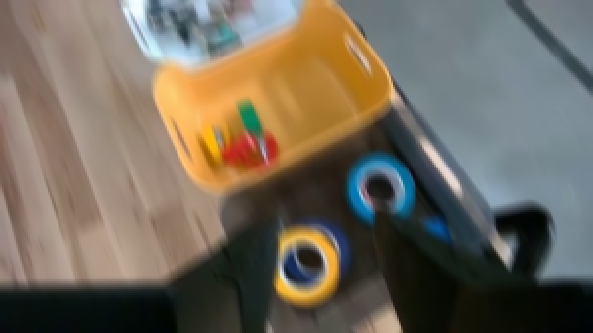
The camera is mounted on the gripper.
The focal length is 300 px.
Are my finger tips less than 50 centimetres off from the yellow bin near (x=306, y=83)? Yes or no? Yes.
